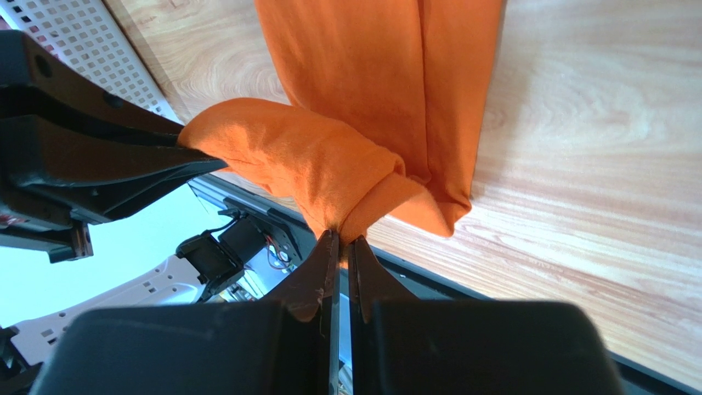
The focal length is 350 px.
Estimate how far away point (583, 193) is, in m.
0.175
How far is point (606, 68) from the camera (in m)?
0.136
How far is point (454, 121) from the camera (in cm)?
19.4
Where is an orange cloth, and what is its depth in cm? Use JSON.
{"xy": [364, 151], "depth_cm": 14.9}
